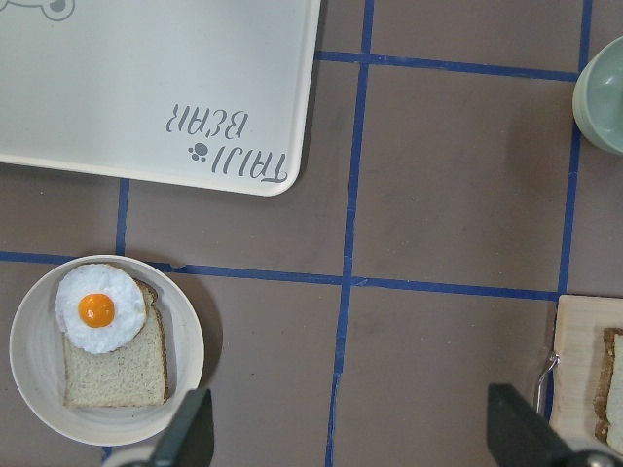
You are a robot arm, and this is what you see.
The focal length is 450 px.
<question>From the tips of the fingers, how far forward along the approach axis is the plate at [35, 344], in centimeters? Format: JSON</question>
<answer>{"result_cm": 30.6}</answer>
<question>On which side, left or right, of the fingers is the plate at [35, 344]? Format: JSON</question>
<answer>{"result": "left"}</answer>
